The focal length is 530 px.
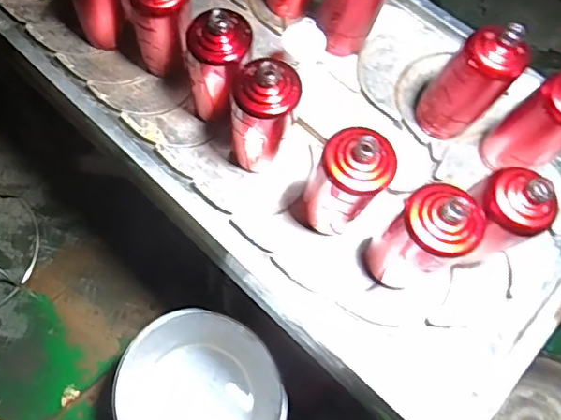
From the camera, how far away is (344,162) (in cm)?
61.3

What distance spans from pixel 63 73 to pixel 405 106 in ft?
1.744

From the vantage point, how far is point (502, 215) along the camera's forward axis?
634mm

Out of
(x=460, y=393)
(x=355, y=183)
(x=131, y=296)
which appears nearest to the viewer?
(x=355, y=183)

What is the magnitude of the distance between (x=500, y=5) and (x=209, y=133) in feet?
5.735

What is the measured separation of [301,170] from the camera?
78.9 cm

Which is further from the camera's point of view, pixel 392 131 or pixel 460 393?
pixel 392 131

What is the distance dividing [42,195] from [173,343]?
0.569 m

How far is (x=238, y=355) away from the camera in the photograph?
1278 mm

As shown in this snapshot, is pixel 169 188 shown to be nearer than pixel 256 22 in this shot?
Yes

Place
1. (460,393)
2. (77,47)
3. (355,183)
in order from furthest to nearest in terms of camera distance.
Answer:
1. (77,47)
2. (460,393)
3. (355,183)

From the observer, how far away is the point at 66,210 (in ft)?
4.685

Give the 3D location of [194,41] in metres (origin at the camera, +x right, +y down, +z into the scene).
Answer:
(-0.108, -0.210, 0.650)

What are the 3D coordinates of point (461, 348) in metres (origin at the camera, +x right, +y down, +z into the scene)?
(0.220, 0.172, 0.721)

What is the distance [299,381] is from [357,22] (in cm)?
85.5

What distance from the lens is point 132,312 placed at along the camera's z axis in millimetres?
1332

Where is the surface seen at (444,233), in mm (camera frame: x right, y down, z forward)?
(168, 24, 600)

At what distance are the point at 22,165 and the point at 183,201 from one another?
92.5 cm

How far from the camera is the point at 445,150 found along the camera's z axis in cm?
83.0

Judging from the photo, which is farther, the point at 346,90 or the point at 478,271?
the point at 346,90

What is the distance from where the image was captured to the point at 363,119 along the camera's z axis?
33.84 inches

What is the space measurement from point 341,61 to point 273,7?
144mm

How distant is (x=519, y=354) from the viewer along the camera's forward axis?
0.725 m
